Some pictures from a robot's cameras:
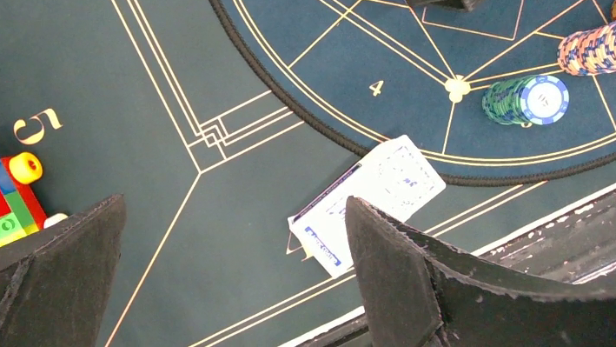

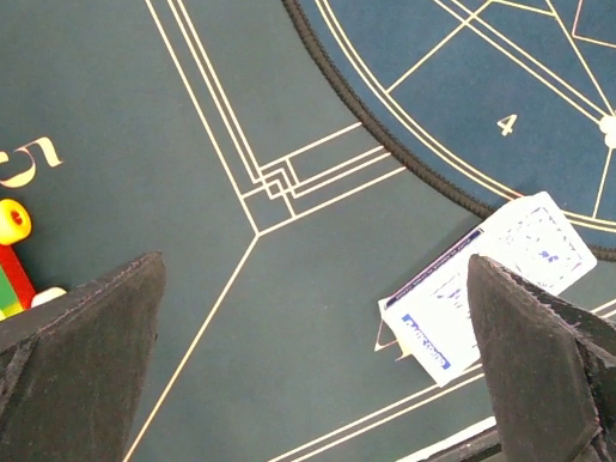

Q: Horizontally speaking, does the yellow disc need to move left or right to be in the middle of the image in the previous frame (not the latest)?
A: right
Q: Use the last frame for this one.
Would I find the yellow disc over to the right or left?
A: left
